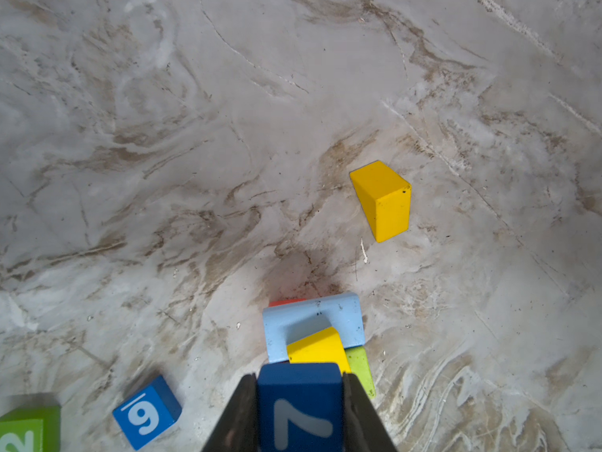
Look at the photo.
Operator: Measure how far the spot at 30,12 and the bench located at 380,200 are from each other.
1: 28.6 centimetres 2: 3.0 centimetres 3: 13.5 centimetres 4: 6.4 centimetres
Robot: 1
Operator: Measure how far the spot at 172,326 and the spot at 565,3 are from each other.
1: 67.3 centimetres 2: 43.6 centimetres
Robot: 2
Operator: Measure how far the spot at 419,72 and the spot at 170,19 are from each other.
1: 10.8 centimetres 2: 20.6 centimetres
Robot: 2
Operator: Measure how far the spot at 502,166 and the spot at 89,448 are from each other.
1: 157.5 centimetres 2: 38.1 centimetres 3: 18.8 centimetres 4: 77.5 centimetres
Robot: 2
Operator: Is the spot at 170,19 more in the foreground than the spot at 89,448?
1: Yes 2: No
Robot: 2
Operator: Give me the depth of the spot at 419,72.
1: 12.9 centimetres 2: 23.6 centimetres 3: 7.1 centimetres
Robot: 2
